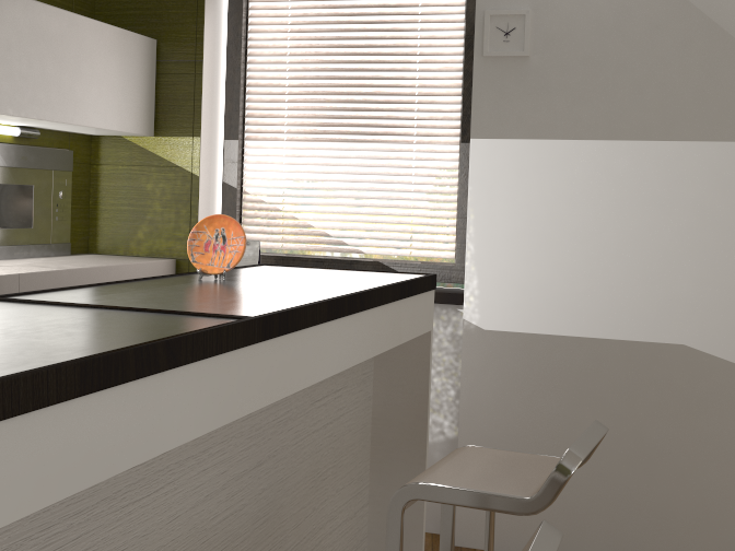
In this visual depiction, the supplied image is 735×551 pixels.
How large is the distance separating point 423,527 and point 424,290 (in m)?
0.85

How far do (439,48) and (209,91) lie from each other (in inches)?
437

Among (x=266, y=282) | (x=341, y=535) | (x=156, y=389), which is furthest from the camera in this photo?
(x=341, y=535)

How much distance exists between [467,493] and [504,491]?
0.27 feet

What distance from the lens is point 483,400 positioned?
153 inches

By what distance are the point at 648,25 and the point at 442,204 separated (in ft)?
3.77

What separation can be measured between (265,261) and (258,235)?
14 centimetres

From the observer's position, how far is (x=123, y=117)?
13.6 feet

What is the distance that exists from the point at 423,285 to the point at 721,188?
122cm

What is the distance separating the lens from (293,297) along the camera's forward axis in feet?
8.01

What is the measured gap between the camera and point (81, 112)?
3.86 m

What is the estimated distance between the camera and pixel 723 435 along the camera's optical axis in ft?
11.8

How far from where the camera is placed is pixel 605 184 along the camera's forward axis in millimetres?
3673

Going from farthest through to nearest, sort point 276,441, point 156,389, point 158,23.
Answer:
point 158,23 > point 276,441 > point 156,389

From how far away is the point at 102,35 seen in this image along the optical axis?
3953mm

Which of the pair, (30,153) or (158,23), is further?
(158,23)

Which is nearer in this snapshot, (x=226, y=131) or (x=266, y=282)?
(x=266, y=282)

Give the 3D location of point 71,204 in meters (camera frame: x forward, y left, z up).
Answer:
(4.40, 1.32, 0.32)

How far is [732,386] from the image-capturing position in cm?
357

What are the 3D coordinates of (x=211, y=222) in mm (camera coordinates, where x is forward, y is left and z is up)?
(2902, 462, 159)

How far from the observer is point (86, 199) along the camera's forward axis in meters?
4.50

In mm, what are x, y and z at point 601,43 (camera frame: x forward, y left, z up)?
(3643, -893, 889)

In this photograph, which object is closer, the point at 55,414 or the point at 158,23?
the point at 55,414
